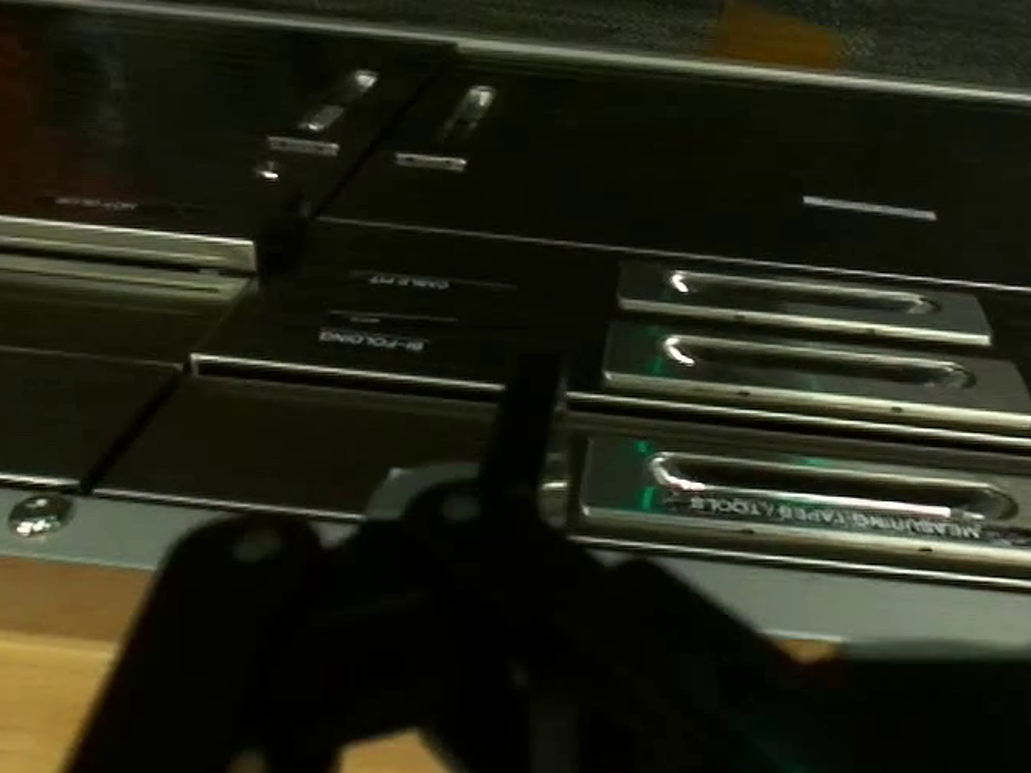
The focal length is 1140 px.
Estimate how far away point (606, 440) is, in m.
0.492
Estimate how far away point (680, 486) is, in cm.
46.4
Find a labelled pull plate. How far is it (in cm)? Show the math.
Pixel: (685, 294)
Edge pixels: (618, 286), (986, 322)
Size in pixels = sqrt((986 - 618)^2 + (322 - 286)^2) = 370 px
Real size: about 19.7 cm
Distance = focal length * real size / size in pixels = 1140 * 19.7 / 370 = 60.7 cm
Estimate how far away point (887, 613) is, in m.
0.412
